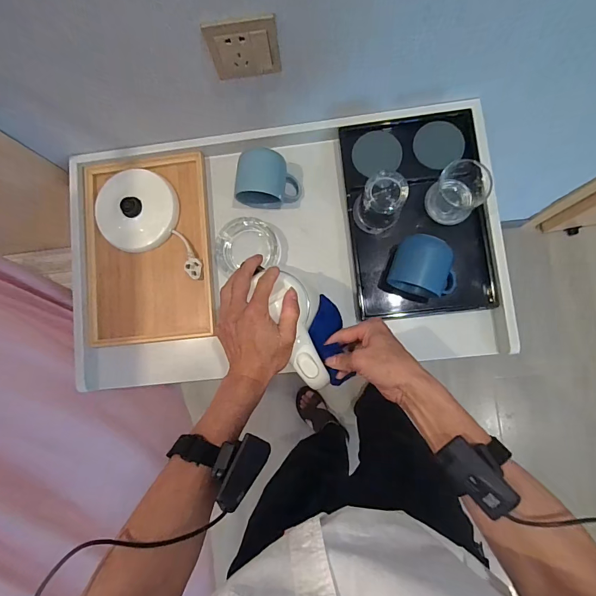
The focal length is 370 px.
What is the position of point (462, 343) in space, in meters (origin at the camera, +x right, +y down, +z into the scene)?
(0.277, 0.077, 0.620)

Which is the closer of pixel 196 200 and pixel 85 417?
pixel 196 200

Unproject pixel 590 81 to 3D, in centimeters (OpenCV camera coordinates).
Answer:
(78.0, -57.7, 97.9)

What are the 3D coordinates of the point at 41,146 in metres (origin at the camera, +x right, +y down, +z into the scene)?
(-0.442, -0.262, 0.634)

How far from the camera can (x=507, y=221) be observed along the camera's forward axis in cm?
145.6

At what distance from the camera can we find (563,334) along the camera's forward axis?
149.9 centimetres

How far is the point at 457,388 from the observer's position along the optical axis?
1.464 m

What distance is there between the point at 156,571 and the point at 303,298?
1.024ft

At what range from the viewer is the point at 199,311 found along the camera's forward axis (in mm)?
656

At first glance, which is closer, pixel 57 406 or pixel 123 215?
pixel 123 215

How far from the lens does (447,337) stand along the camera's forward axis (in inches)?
24.59

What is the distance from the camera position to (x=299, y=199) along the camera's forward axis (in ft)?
2.198

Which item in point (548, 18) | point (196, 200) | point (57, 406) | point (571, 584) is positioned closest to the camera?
point (571, 584)

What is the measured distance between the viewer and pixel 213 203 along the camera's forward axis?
26.79 inches

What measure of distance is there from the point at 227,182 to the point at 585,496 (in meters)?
1.770

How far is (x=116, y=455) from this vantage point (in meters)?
0.913

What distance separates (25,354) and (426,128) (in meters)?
0.872

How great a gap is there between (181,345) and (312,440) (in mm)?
583

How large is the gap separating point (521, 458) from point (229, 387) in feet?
5.036

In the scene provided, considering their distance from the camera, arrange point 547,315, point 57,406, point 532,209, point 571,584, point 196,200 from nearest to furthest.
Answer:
point 571,584 → point 196,200 → point 57,406 → point 532,209 → point 547,315

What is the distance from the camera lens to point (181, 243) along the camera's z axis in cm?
67.7

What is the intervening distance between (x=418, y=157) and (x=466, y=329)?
11.98 inches

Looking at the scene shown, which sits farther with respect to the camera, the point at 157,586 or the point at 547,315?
the point at 547,315
